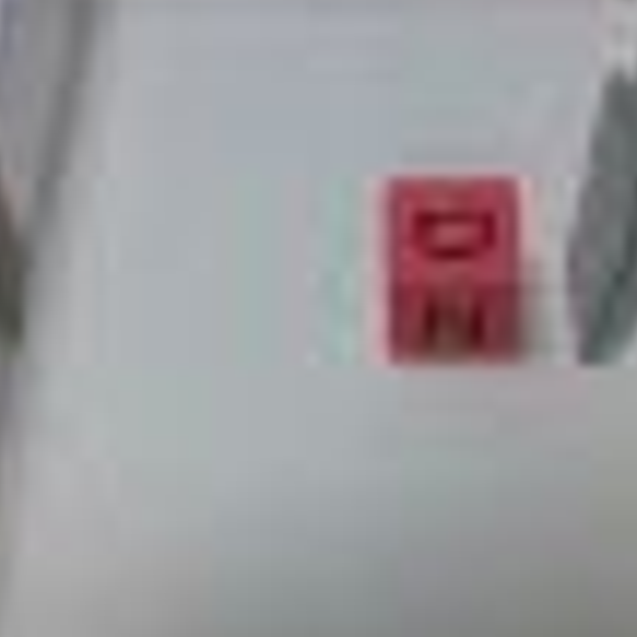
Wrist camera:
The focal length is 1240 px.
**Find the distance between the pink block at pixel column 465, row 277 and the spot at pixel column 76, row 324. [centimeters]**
11.4 cm.

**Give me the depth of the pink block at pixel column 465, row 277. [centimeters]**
31.3 cm.

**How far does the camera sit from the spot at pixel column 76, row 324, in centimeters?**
35.3 cm.

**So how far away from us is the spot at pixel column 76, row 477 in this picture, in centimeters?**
32.5 cm.

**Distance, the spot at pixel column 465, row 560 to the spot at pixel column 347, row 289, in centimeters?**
8.9 cm.

